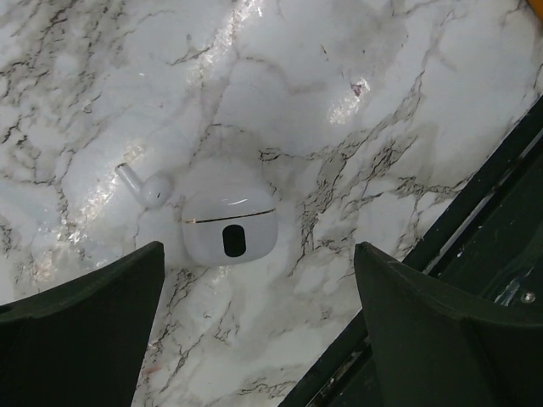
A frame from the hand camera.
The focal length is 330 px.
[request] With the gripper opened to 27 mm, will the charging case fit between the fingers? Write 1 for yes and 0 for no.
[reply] 0
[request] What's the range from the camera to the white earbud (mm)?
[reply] 180 mm
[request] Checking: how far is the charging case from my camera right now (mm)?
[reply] 181 mm
